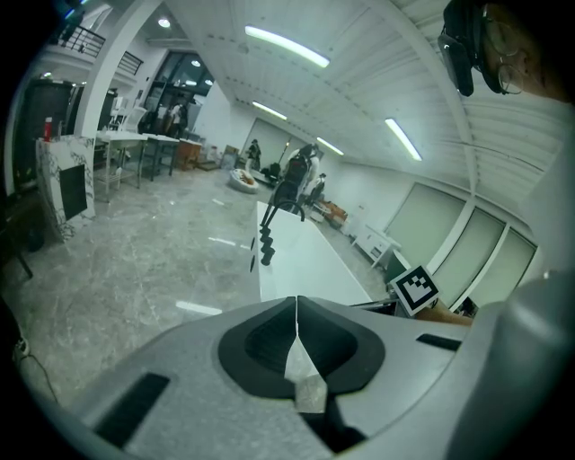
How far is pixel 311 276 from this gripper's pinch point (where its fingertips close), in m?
1.239

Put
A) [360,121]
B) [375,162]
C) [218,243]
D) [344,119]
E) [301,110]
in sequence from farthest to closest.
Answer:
[375,162] > [301,110] > [344,119] > [360,121] > [218,243]

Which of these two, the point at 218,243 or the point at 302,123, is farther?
the point at 302,123

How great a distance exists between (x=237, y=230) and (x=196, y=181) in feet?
6.224

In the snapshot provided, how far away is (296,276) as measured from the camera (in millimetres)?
1337

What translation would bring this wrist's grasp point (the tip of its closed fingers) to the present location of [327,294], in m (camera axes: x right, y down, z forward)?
(0.279, 0.454, 0.908)

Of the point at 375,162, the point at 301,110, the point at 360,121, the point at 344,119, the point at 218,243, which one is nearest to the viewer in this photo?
the point at 218,243

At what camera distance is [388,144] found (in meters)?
2.644

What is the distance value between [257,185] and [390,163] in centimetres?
414.2

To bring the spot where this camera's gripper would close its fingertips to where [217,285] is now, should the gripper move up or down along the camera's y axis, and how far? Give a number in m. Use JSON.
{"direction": "down", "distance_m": 0.384}

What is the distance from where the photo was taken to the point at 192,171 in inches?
121.35

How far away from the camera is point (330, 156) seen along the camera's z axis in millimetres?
5805

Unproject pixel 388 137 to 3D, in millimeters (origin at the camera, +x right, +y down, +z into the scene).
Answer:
(2261, -2180, 2412)

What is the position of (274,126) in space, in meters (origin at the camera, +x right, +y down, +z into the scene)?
(-0.746, -4.576, 5.058)

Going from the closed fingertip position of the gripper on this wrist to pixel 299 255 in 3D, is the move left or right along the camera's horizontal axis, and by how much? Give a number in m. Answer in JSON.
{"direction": "right", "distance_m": 0.086}

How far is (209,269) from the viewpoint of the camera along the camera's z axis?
1.060 m

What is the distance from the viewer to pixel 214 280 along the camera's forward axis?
997 mm

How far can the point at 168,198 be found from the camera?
1.585m

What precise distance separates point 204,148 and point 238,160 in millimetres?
1483

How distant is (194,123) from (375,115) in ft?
20.654

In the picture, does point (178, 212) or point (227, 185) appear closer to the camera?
point (178, 212)

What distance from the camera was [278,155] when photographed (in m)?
5.664

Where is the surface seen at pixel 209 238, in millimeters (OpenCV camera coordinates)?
(-911, 83, 1385)

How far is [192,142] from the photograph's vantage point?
106.92 inches

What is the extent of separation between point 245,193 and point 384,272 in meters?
4.106

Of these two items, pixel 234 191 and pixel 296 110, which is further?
pixel 296 110

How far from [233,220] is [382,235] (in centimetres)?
331.8
